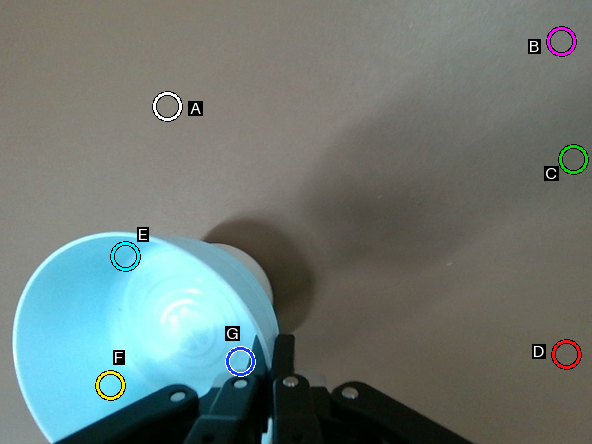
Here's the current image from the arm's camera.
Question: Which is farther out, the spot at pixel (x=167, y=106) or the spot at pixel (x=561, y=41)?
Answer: spot at pixel (x=167, y=106)

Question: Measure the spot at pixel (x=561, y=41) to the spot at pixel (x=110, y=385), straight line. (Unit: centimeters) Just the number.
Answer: 32.9

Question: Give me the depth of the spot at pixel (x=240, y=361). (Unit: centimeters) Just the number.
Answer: 18.5

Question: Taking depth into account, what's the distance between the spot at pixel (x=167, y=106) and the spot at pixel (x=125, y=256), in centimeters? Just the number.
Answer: 17.0

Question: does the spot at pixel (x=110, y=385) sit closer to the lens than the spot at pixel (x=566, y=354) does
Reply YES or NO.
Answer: YES.

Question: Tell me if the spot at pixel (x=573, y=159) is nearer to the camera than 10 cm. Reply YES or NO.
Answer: NO.

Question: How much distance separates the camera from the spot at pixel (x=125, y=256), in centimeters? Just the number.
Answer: 17.7

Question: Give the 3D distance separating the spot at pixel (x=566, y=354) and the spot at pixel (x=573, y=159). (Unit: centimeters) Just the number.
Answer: 14.9

